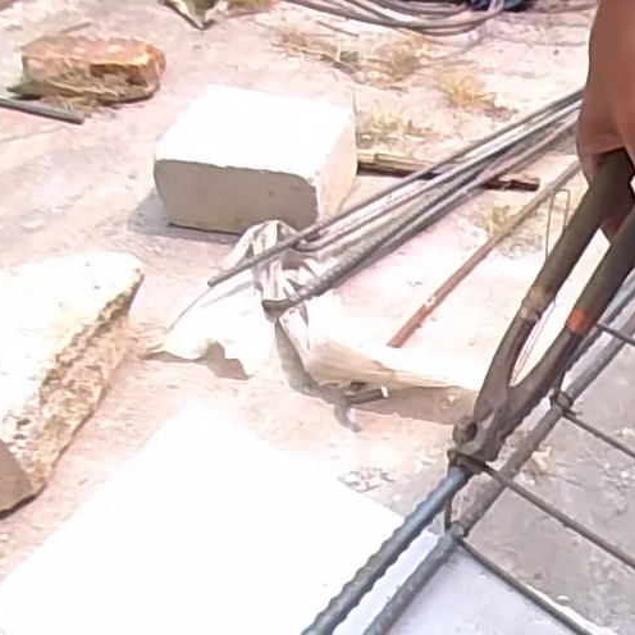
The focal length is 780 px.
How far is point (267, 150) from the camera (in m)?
0.894
